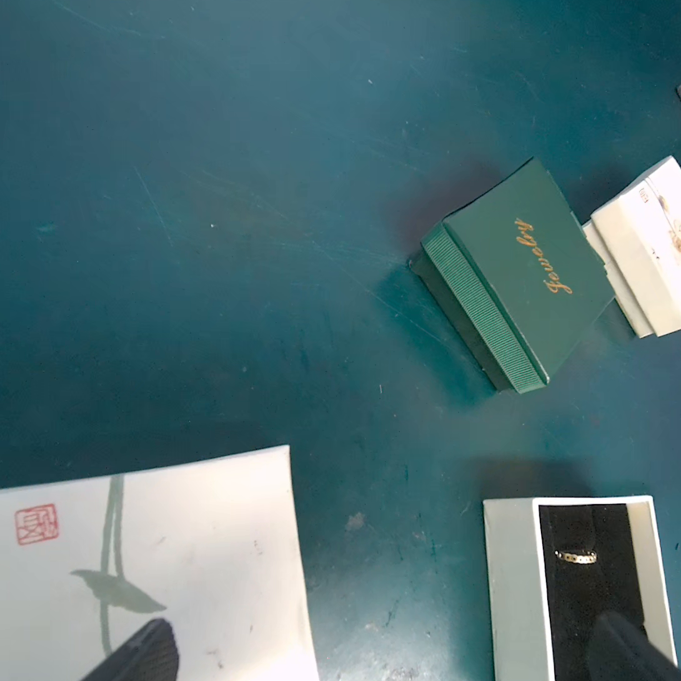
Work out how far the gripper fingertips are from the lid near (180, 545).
66 millimetres.
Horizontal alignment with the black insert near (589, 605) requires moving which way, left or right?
Right.
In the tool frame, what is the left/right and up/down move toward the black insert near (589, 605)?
96 millimetres right, 91 millimetres down.
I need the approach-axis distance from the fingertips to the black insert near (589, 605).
68 millimetres.
